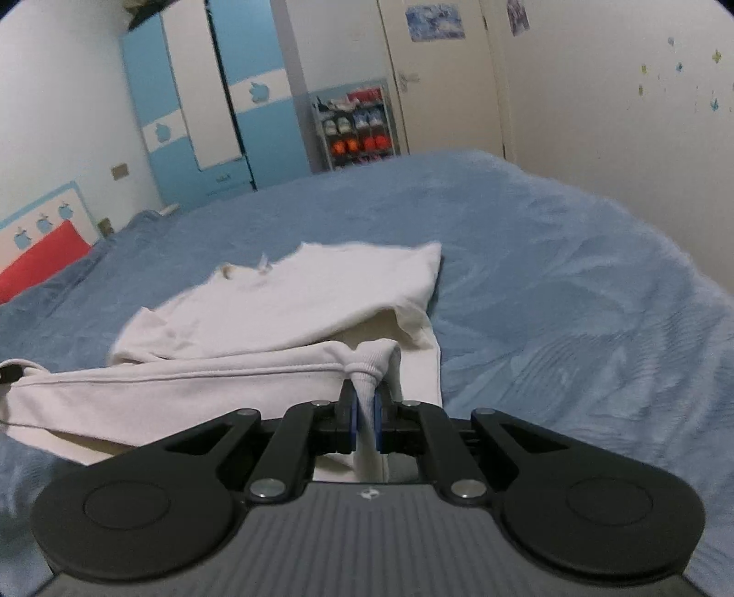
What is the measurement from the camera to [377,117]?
7.124 feet

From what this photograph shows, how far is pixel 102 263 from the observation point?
3.419 ft

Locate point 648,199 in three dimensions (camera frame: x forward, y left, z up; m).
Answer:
(1.004, -1.163, 0.473)

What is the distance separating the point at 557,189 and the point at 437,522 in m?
0.649

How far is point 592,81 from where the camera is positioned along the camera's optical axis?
1097 mm

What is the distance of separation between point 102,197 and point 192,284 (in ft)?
5.380

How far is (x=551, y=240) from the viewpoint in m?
0.395

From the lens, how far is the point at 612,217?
1.317 ft

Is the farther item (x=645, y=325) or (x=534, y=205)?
(x=534, y=205)

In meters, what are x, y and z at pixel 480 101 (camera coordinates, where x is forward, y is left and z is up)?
(2.195, -0.873, 1.650)

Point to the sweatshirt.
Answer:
(294, 303)

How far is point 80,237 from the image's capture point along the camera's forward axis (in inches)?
47.88

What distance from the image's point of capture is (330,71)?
2.104 m

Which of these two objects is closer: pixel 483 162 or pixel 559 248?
pixel 559 248

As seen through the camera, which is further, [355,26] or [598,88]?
[355,26]

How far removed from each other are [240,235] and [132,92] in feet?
6.944

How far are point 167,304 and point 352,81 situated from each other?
2.379 meters

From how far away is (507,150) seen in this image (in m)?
2.350
